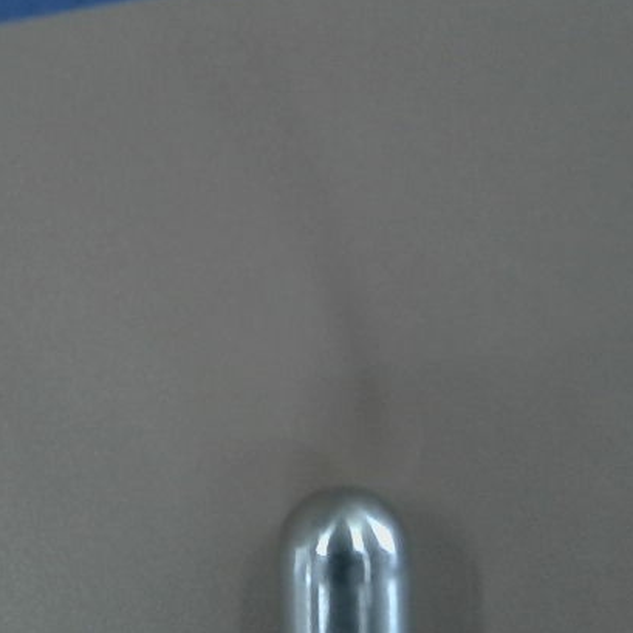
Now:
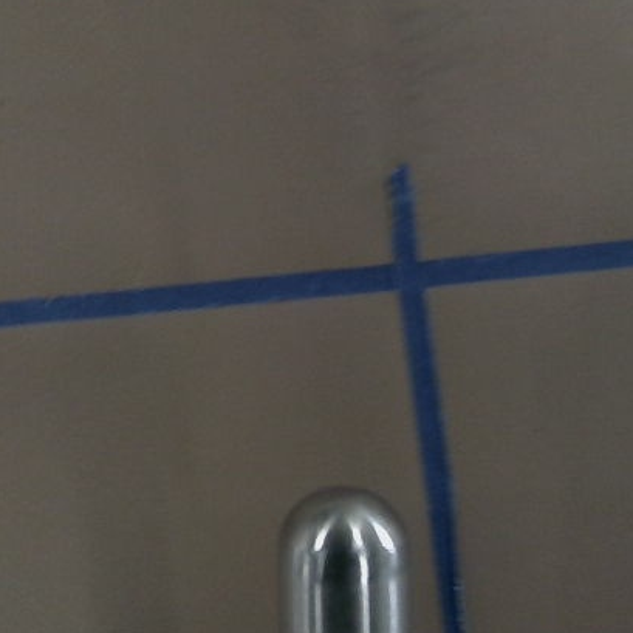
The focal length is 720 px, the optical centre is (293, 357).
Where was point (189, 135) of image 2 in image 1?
out of view
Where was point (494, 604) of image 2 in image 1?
out of view
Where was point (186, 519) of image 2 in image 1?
[421, 362]
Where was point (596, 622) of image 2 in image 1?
out of view
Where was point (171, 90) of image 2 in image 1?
out of view
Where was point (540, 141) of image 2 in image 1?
out of view
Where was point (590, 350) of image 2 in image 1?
out of view
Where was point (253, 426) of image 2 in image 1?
[538, 181]
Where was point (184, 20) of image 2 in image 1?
out of view
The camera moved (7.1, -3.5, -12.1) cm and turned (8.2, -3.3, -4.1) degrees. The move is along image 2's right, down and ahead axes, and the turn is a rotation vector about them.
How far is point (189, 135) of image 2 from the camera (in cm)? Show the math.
In image 1: out of view, so can't triangulate
Estimated depth ≈ 26.5 cm
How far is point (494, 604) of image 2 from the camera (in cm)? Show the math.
In image 1: out of view, so can't triangulate
Estimated depth ≈ 25.4 cm
